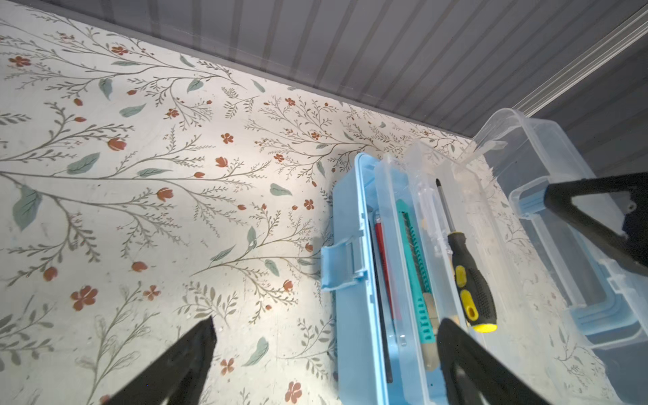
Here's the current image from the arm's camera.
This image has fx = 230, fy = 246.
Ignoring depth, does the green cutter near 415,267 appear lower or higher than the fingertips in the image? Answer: Higher.
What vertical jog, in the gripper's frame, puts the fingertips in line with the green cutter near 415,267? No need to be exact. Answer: 8 centimeters down.
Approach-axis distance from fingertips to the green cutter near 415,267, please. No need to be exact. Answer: 13 centimeters.
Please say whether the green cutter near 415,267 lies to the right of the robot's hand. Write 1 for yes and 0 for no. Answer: 1
